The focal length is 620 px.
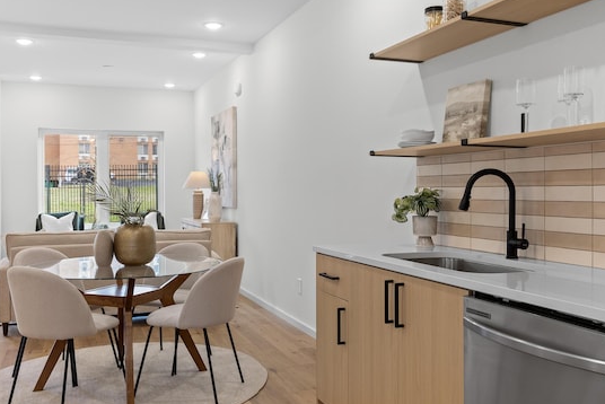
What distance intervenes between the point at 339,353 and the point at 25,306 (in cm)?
157

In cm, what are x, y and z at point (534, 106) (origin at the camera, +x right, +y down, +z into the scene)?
(95, -39, 250)

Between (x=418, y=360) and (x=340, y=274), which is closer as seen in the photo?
(x=418, y=360)

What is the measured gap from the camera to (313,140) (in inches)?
186

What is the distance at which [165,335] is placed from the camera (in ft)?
15.7

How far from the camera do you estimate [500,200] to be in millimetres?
2652

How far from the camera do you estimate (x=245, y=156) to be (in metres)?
6.42

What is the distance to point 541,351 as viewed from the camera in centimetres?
160

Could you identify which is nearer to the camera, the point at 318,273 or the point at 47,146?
the point at 318,273

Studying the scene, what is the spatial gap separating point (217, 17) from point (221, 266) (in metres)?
2.79

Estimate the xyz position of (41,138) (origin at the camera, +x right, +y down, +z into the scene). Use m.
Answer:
(-3.56, -0.87, 8.47)

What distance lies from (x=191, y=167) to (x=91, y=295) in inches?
227

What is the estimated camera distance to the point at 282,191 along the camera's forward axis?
211 inches

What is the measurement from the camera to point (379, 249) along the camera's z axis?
9.31ft

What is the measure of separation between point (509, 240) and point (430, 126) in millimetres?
938

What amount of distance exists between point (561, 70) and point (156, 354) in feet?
10.2

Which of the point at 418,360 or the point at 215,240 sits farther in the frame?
the point at 215,240

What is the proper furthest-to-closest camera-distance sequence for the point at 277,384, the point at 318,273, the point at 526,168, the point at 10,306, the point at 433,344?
1. the point at 10,306
2. the point at 277,384
3. the point at 318,273
4. the point at 526,168
5. the point at 433,344

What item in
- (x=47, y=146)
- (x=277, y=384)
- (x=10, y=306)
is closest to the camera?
(x=277, y=384)

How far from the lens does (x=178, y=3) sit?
489 cm

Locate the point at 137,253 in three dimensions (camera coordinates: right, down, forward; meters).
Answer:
(-0.91, 0.28, 3.42)

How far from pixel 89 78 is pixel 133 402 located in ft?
18.7

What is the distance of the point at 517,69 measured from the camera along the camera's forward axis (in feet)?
8.49
